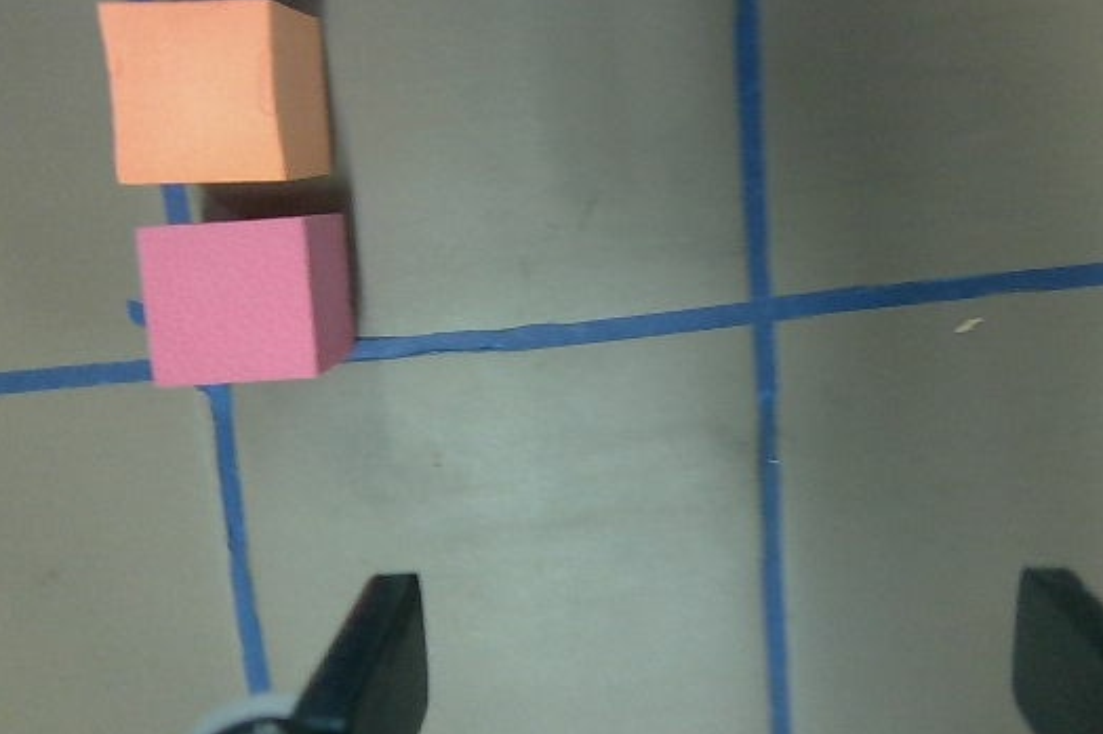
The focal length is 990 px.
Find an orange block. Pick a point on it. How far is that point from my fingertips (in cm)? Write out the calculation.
Where the fingertips would meet: pixel (720, 584), depth ≈ 15.9 cm
Orange block: pixel (217, 80), depth ≈ 34.1 cm
Forward = object depth − fingertip depth = 34.1 − 15.9 = 18.2 cm
Right of the fingertips ≈ -16.1 cm
Down from the fingertips ≈ -13.1 cm
Straight-line distance = √(forward² + right² + down²) = √(18.2² + (-16.1)² + (-13.1)²) = 27.6 cm
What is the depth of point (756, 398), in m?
0.431
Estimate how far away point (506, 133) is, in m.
0.404
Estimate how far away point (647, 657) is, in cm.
45.7
